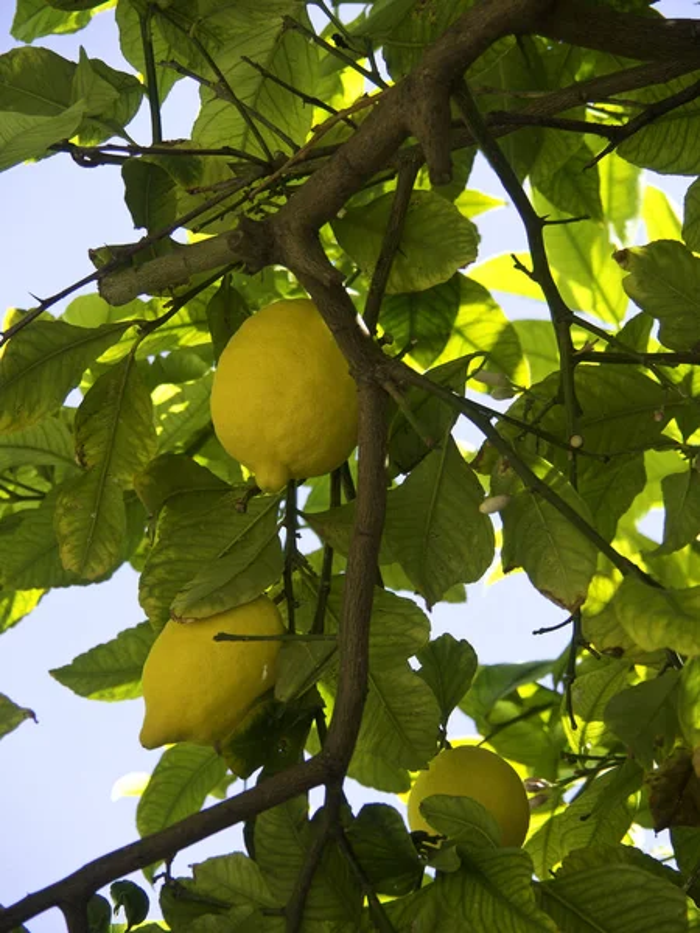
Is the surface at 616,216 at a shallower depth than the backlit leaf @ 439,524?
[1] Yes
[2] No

2

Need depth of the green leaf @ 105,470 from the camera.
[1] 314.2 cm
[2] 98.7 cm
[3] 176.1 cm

2

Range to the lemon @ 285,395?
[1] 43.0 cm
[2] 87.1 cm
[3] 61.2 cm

2

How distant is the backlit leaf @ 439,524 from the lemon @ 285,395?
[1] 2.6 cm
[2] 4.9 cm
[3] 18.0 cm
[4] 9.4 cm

4

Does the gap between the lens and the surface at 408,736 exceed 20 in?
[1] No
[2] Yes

2

